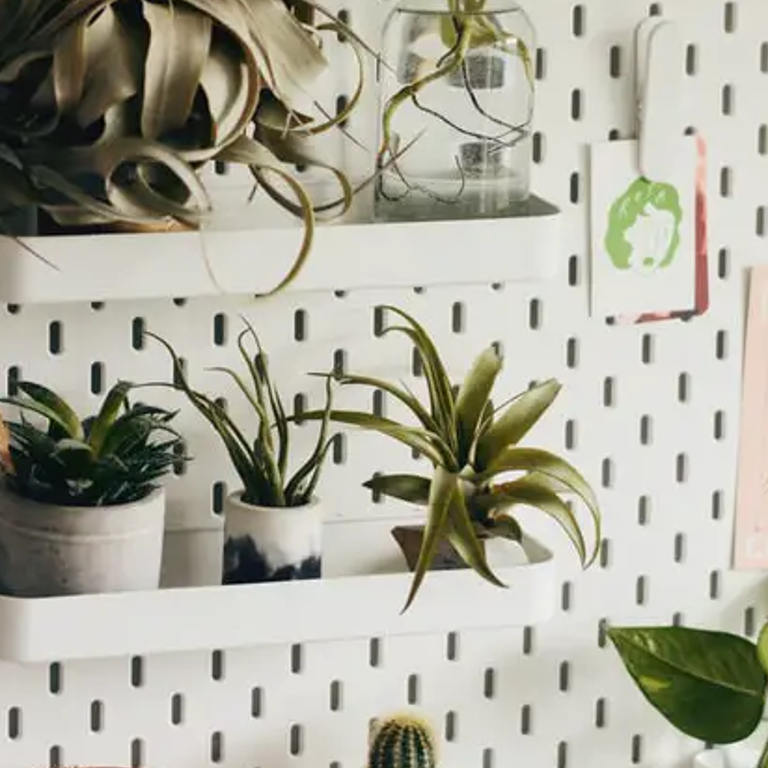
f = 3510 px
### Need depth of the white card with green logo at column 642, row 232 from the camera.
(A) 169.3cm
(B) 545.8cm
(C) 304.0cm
A

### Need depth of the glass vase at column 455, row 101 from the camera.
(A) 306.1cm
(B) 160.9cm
B

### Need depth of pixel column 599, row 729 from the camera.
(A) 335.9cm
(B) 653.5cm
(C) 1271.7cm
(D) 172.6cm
D

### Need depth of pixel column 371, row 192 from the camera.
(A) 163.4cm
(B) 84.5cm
A

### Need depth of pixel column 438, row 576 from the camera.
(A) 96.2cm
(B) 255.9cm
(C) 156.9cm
C

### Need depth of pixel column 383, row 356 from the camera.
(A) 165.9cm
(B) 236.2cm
A

